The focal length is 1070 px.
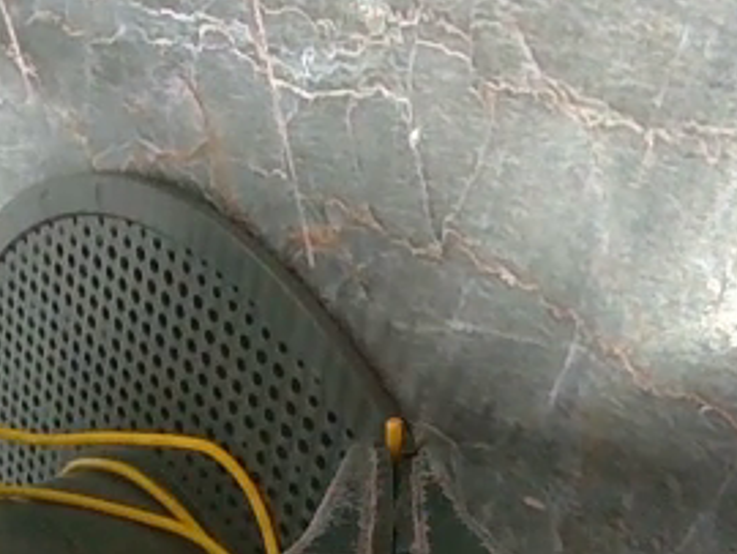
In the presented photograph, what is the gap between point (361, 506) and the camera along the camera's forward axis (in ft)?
0.393

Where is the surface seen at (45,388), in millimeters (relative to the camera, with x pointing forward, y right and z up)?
(232, -70, -24)

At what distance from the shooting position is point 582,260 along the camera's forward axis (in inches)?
5.19

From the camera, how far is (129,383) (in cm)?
20.5

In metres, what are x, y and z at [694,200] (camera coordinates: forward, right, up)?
(0.120, 0.037, 0.009)

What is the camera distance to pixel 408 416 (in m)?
0.159

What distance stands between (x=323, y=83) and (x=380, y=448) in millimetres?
55

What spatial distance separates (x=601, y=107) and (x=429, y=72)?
0.028 meters

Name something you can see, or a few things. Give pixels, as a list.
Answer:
- cable [156,440]

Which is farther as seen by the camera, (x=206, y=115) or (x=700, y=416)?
(x=206, y=115)

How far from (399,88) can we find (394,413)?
0.047 m

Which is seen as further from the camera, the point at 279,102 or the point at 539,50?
the point at 279,102

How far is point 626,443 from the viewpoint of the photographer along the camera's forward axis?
13.1cm

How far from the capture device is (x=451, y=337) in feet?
0.493

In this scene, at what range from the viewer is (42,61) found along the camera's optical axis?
219mm

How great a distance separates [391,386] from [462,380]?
0.015 m

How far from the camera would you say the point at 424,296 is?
0.501 feet

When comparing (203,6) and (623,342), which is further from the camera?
(203,6)
